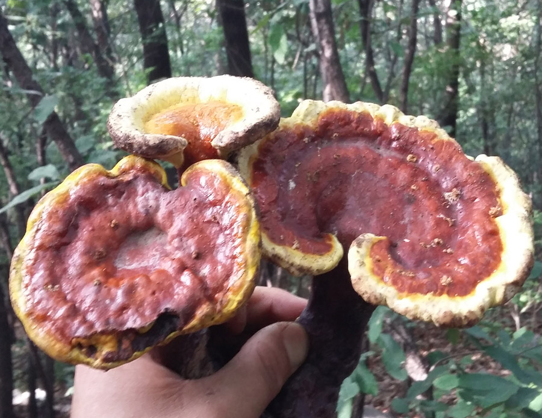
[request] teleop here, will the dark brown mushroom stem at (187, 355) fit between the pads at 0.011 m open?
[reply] No
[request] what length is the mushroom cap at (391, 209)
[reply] 0.118 m
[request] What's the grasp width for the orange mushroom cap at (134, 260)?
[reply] 0.084 m
